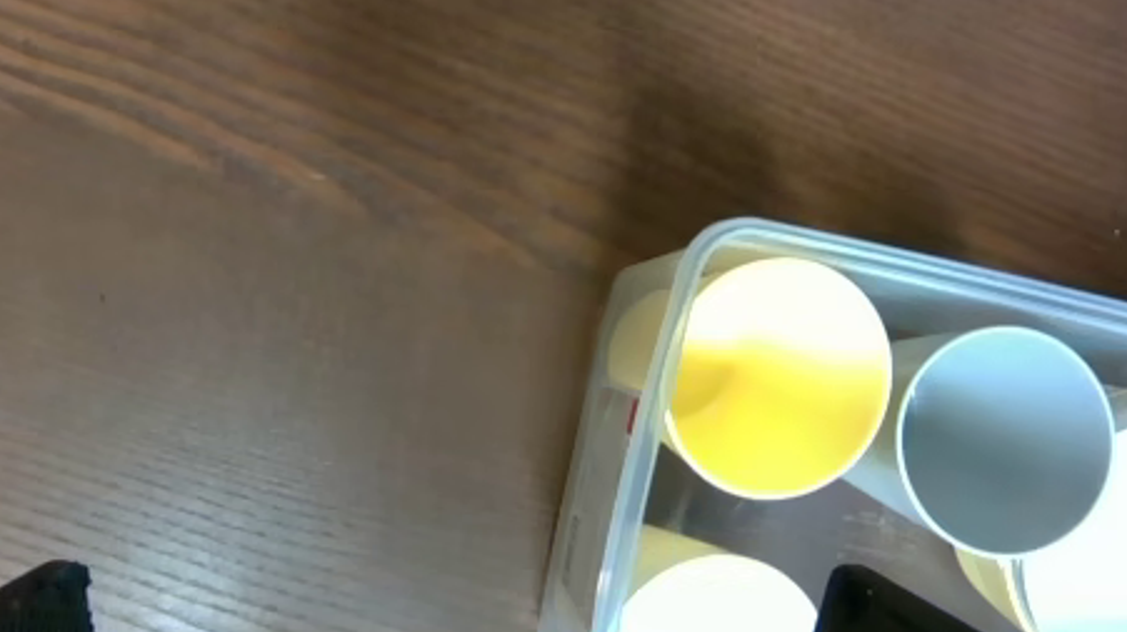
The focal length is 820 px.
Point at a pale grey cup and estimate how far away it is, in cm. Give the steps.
Pixel: (990, 455)
Endpoints: (953, 542), (1030, 331)
Size in pixels = √((1030 − 953)² + (542 − 331)²) = 225 px
True size ≈ 7.7 cm
Distance = focal length × true size ÷ size in pixels = 820 × 7.7 ÷ 225 = 28.1 cm
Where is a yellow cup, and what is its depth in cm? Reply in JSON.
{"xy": [783, 368], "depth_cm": 30.2}
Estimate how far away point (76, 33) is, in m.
0.31
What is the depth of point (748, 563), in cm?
26.3
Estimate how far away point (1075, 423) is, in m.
0.27
